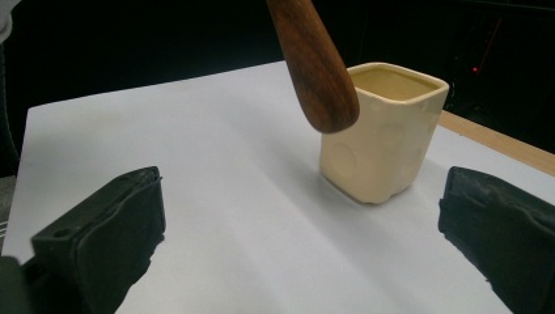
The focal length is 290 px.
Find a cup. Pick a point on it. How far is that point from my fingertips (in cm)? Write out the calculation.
Where the fingertips would meet: pixel (299, 178), depth: about 11.2 cm
Cup: pixel (372, 153), depth: about 23.3 cm
Ahead = object depth - fingertip depth = 23.3 - 11.2 = 12.1 cm
Right of the fingertips: about 7.0 cm
Down from the fingertips: about -1.2 cm
Straight-line distance = sqrt(ahead^2 + right^2 + down^2) = sqrt(12.1^2 + 7.0^2 + (-1.2)^2) = 14.0 cm
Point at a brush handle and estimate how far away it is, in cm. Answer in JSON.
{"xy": [322, 83], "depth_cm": 15.2}
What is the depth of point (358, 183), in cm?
25.8
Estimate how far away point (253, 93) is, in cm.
49.4
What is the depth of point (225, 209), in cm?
26.7
